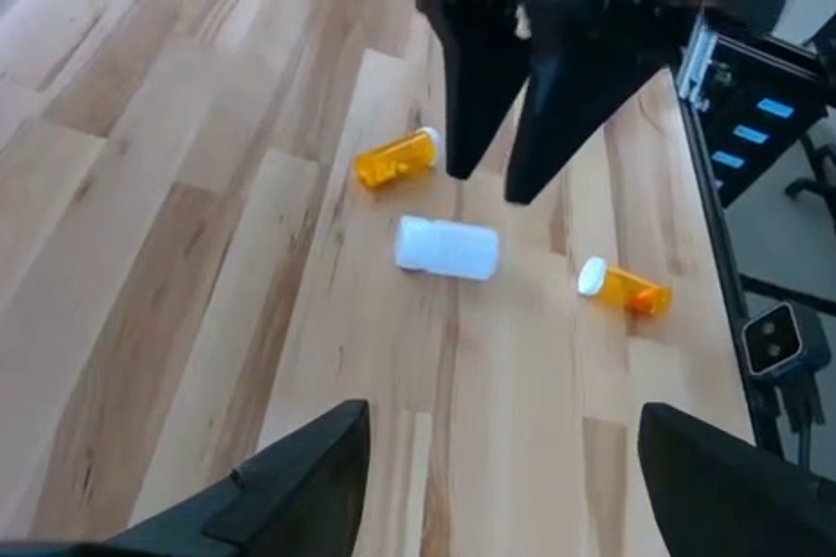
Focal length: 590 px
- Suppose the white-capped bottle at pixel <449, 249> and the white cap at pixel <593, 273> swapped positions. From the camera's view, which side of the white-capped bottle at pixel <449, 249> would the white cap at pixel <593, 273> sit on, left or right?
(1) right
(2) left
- 2
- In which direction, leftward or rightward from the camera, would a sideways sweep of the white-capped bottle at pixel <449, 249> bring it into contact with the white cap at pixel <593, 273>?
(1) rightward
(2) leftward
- 1
